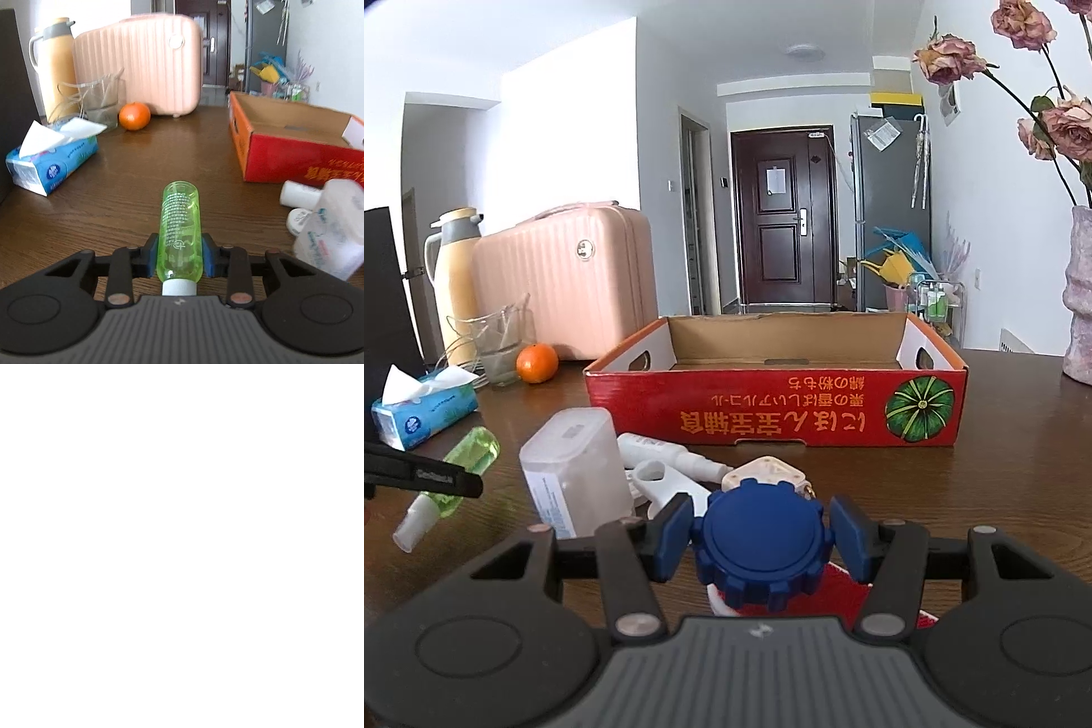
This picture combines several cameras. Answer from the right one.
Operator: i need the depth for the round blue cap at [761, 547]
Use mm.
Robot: 110 mm
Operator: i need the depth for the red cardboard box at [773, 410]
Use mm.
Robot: 335 mm
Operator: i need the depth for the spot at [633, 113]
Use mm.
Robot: 2523 mm
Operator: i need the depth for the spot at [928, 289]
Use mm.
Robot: 1804 mm
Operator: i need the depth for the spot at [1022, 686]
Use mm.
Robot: 31 mm
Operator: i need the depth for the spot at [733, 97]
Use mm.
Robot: 4094 mm
